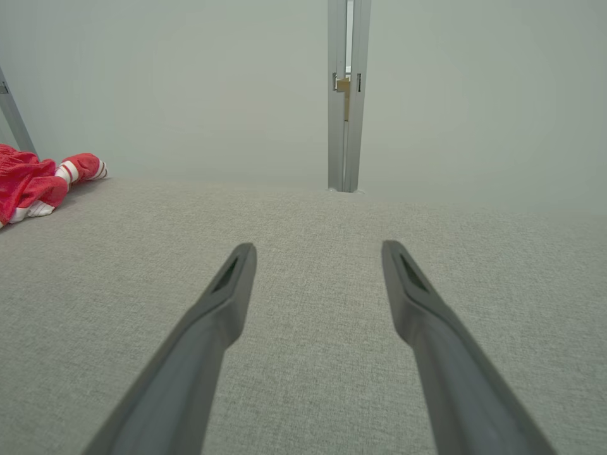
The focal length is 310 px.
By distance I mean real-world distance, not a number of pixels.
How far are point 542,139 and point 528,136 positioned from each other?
0.093ft

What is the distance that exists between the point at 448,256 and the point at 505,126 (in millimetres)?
472

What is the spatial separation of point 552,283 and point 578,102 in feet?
1.66

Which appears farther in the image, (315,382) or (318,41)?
(318,41)

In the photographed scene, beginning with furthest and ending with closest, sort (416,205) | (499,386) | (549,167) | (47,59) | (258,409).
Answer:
(47,59) → (549,167) → (416,205) → (258,409) → (499,386)

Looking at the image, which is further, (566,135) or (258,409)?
(566,135)

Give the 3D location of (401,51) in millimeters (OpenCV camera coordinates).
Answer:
(195, -349, 607)

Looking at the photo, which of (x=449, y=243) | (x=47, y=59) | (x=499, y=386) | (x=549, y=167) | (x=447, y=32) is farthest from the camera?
(x=47, y=59)

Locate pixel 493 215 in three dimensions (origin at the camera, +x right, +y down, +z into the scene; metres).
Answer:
(0.241, -0.015, 0.389)

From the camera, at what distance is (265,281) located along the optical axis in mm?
283

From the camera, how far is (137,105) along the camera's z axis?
32.32 inches

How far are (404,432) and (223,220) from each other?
28.9 centimetres

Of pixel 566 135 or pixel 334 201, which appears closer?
pixel 334 201

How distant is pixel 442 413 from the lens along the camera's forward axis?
0.202ft

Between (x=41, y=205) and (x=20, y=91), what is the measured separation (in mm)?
784

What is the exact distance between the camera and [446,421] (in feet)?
0.20

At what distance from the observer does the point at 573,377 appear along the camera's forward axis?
0.651 feet

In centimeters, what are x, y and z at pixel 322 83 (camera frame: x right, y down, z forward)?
(4.3, -31.5, 67.6)

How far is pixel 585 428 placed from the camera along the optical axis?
0.17 meters

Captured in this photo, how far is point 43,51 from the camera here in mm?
814

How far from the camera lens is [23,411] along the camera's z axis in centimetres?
19.7

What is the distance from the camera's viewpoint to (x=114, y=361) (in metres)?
0.22

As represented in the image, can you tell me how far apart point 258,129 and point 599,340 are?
0.72m
